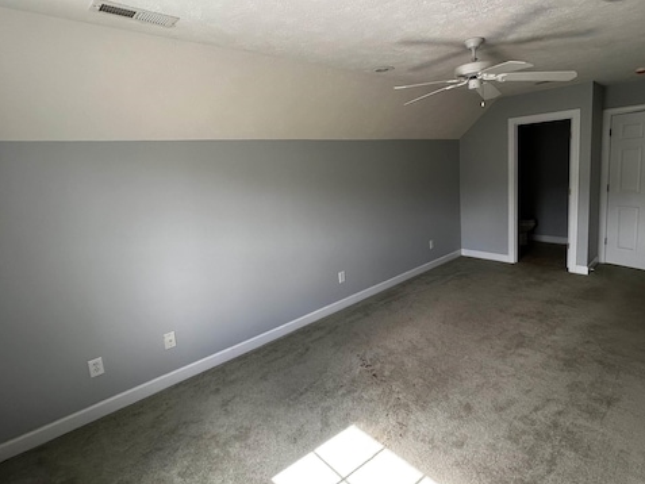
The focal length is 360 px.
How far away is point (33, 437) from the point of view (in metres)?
2.39

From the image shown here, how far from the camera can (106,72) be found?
2.05 meters

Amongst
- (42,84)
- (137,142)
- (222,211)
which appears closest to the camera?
(42,84)

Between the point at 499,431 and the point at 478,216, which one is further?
the point at 478,216

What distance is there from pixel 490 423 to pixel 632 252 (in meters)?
3.76

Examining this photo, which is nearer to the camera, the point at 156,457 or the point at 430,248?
the point at 156,457

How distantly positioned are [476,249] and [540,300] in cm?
170

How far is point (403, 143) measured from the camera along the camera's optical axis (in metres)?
4.37

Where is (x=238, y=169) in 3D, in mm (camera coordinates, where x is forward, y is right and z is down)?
(3026, -679, -613)

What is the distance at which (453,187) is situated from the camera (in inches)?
204

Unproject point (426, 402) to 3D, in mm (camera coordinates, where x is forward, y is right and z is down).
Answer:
(2405, 696, 1040)

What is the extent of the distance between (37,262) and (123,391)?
1.04 m

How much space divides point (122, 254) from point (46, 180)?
61 centimetres

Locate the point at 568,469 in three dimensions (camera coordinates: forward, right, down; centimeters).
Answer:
(179, 123, 113)

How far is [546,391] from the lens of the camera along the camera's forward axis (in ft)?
7.75

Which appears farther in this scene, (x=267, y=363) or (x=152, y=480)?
(x=267, y=363)

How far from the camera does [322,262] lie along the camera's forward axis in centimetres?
375

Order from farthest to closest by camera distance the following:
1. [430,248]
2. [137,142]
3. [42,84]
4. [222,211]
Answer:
[430,248], [222,211], [137,142], [42,84]

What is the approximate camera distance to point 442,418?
2.24 metres

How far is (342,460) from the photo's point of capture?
2.03m

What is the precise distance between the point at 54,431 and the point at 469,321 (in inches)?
127

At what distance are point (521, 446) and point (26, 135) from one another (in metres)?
3.24

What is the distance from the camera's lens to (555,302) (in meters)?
3.65
